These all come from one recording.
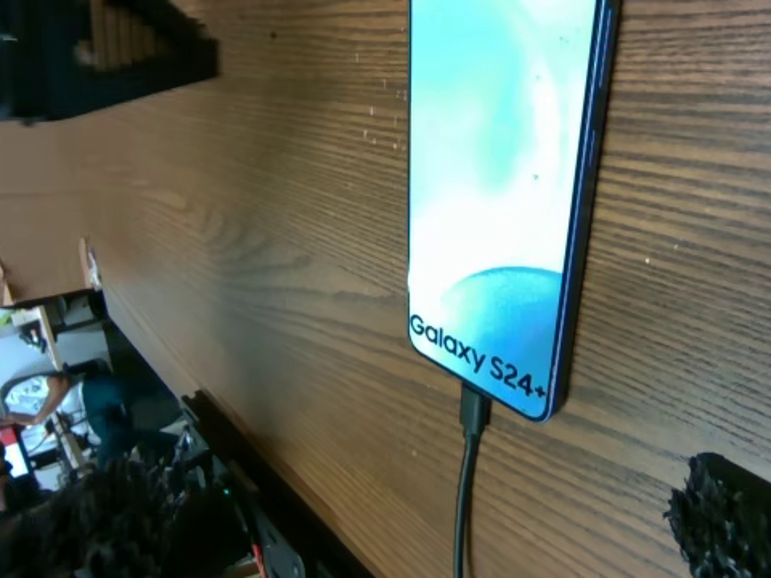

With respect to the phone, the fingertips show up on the left side of the frame.
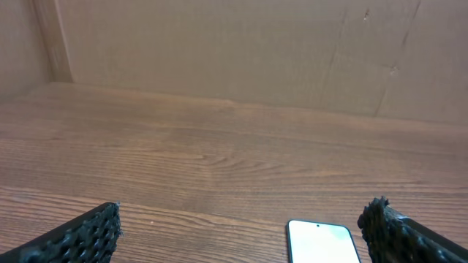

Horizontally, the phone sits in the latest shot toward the right.
